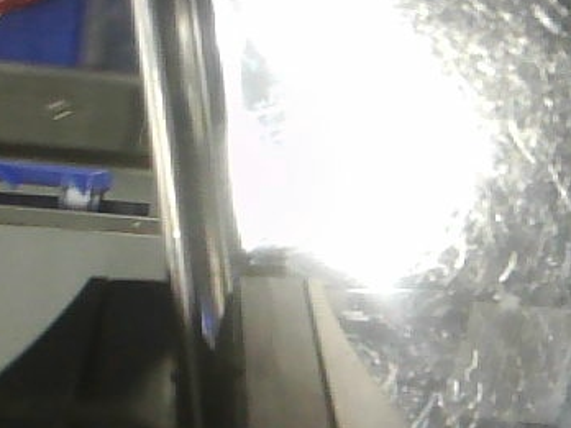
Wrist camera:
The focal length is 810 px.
* **point (166,279) z-depth (inches):** 4.6
* **the silver tray located at (535,299) depth (from camera) (inches):** 7.6
* **point (204,289)–the silver tray located at (535,299) distance (inches):** 3.9
* **point (204,289)-point (558,181) closer to camera:** point (204,289)
